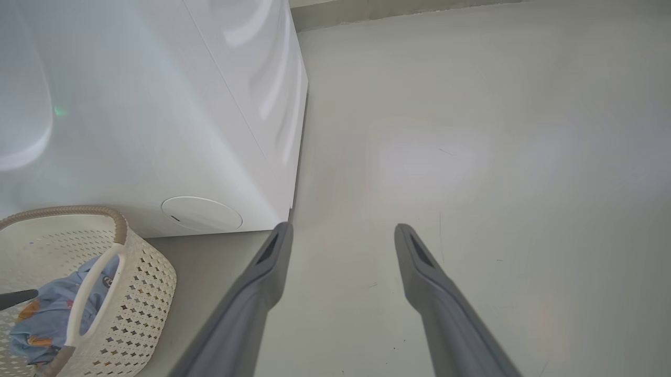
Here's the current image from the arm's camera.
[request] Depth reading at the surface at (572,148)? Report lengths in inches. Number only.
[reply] 16.1
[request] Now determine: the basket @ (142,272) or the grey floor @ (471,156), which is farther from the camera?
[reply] grey floor
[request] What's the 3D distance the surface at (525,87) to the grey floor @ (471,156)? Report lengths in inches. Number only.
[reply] 9.2
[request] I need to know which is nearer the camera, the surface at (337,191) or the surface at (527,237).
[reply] surface at (527,237)
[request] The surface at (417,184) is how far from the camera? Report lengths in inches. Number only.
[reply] 16.6
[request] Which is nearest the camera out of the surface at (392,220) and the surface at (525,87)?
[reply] surface at (392,220)
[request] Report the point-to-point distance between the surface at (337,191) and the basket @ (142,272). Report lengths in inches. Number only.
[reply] 11.4
